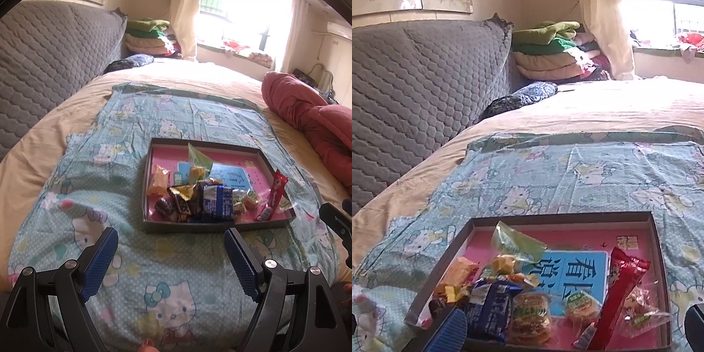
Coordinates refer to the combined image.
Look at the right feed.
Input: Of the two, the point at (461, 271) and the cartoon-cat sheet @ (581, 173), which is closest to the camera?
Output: I'd say the point at (461, 271).
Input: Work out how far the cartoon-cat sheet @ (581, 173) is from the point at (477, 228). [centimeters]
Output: 25cm
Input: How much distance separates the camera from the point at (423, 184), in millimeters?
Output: Looks like 700mm.
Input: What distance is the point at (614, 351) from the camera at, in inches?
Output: Somewhere near 7in.
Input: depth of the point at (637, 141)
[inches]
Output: That's 27in.
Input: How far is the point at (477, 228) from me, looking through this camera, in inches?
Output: About 18in from the camera.
